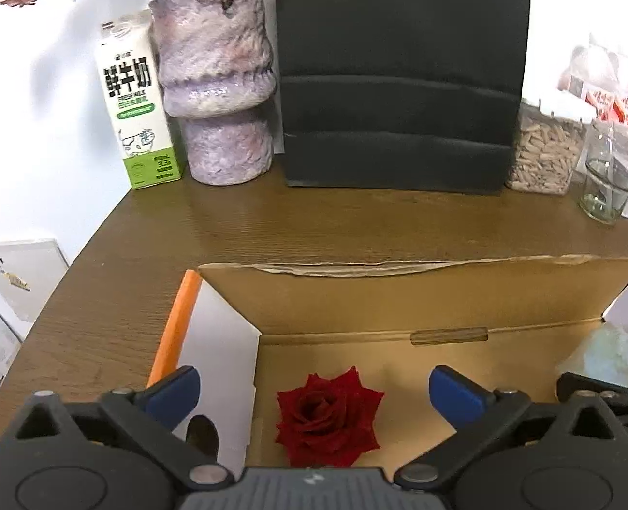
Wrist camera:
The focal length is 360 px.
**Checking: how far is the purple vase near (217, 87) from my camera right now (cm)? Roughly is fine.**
The camera is 34 cm from the purple vase near (217, 87).

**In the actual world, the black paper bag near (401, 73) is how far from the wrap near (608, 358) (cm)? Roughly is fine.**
Around 31 cm.

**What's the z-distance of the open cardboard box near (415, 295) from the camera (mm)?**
It's roughly 217 mm from the lens.

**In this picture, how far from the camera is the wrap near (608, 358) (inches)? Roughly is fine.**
Estimated at 6 in.

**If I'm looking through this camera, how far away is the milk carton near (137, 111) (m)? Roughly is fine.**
Depth: 0.38 m.

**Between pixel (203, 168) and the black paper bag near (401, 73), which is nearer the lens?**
Looks like the black paper bag near (401, 73).

